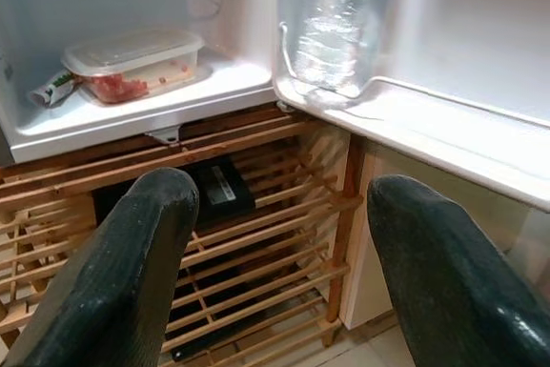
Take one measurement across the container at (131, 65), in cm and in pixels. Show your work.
Real size ~ 16.8 cm
Endpoints: (81, 77), (198, 50)
Size in pixels = sqrt((198 - 81)**2 + (77 - 50)**2) = 120 px
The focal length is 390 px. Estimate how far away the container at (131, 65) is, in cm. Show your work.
Depth = focal length * real size / size in pixels = 390 * 16.8 / 120 = 54.6 cm
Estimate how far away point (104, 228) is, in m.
0.069
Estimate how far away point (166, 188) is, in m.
0.084
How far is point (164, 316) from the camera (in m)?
0.082
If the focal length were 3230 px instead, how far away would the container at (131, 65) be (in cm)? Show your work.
Depth = focal length * real size / size in pixels = 3230 * 16.8 / 120 = 452.2 cm
